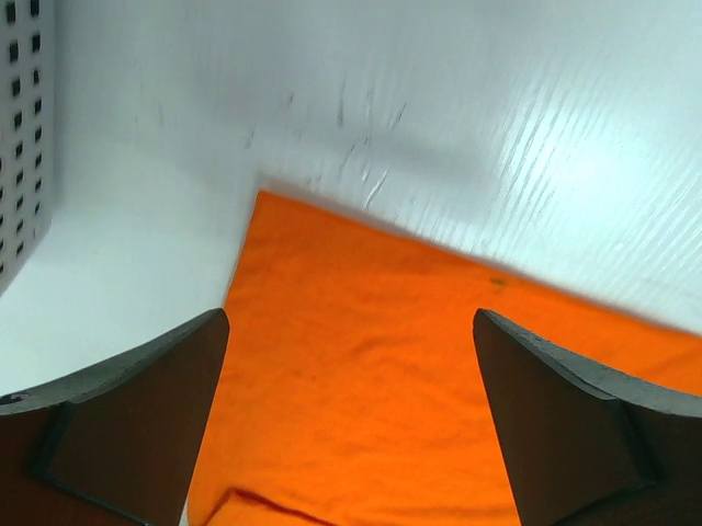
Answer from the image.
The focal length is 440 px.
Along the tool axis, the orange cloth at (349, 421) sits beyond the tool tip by 0.5 cm.
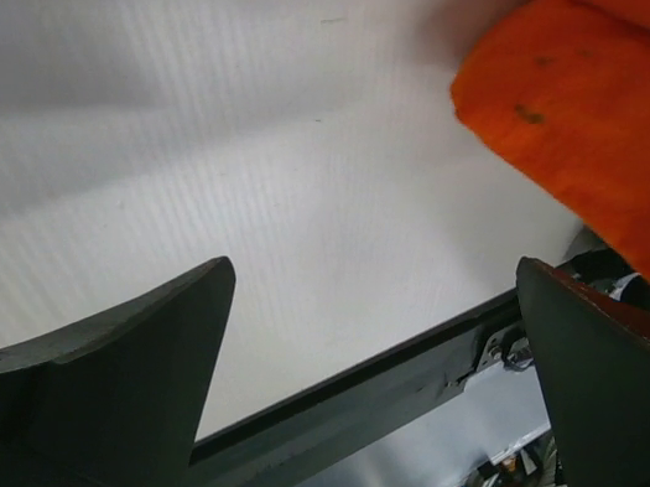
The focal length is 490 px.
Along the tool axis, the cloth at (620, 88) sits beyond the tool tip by 5.9 cm.
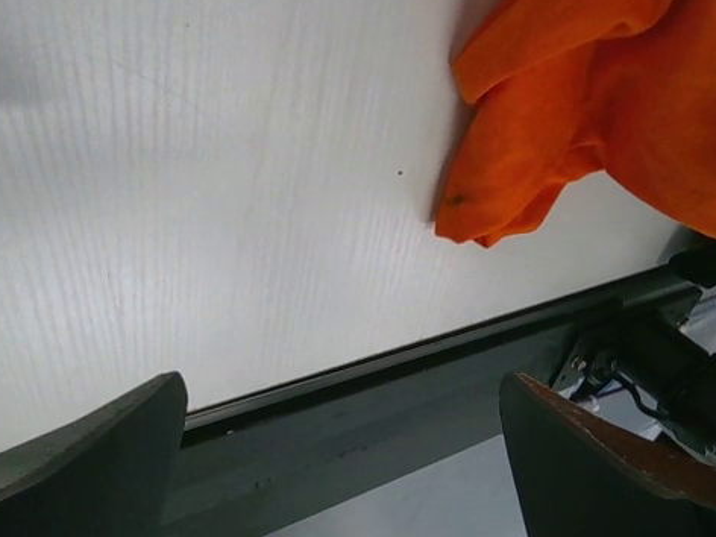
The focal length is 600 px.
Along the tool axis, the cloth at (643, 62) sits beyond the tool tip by 14.4 cm.
